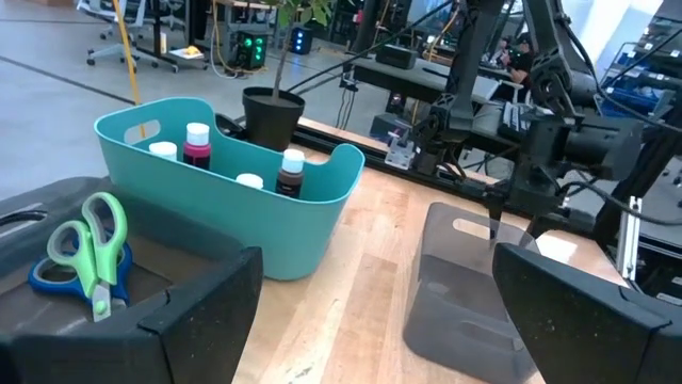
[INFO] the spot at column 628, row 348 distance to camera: 2.4 inches
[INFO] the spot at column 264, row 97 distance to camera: 26.6 inches
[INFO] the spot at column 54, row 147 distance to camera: 78.8 inches
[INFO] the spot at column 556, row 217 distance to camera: 19.3 inches
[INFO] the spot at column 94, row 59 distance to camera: 137.9 inches
